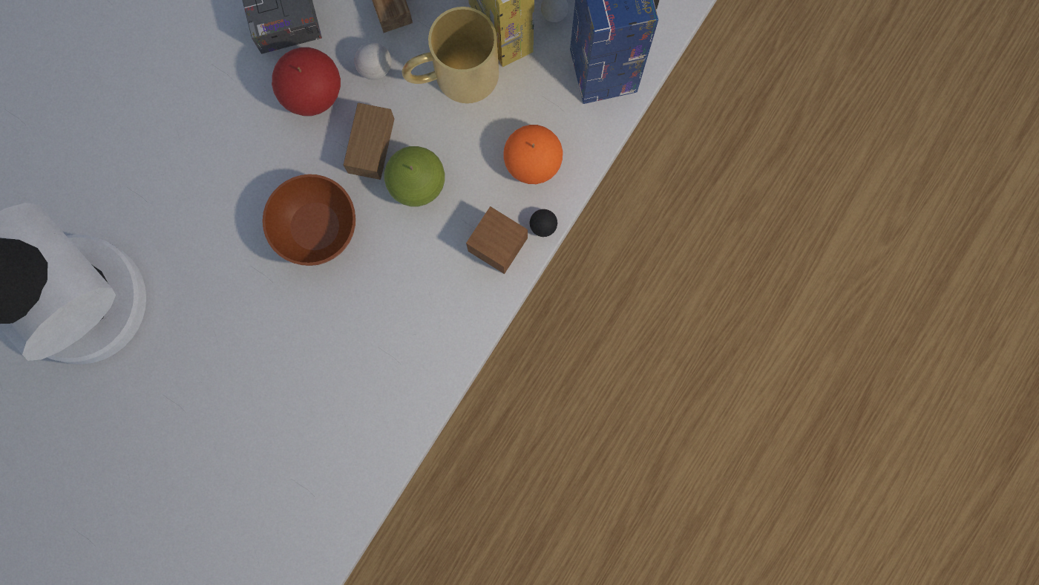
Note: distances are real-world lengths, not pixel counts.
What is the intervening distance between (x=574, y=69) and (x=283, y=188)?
36.5 centimetres

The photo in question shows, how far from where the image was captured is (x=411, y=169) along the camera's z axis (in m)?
1.29

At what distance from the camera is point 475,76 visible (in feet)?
4.21

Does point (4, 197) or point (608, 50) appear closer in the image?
point (608, 50)

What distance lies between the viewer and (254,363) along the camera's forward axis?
1325mm

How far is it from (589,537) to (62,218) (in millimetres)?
1023

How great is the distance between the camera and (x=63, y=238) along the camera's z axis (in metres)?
1.20

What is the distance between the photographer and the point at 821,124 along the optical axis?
6.815 feet

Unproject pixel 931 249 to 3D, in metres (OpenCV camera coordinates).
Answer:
(0.718, -0.075, 2.042)

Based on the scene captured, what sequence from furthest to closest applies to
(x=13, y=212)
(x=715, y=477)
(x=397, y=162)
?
1. (x=715, y=477)
2. (x=397, y=162)
3. (x=13, y=212)

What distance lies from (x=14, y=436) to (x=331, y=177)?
45.9cm

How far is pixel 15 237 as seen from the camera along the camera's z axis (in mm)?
1157

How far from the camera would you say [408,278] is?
4.394 feet

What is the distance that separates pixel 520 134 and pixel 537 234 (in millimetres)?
114

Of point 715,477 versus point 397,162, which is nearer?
point 397,162

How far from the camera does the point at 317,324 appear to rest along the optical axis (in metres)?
1.33

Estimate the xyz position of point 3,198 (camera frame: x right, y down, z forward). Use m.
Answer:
(-0.598, -0.109, 1.356)
